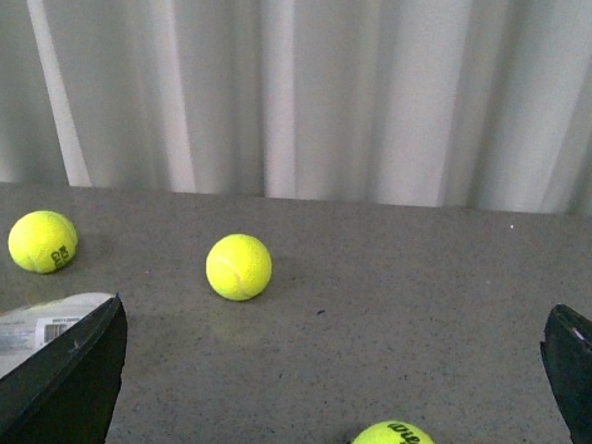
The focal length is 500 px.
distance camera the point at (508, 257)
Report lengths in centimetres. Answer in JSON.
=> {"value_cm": 60.9}
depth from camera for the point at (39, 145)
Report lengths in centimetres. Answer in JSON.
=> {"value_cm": 73.8}
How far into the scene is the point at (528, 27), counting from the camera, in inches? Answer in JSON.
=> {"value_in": 23.5}
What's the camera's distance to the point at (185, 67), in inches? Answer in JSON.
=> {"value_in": 24.1}
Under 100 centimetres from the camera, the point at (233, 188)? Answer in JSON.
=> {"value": true}
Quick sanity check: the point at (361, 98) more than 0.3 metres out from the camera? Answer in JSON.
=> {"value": true}
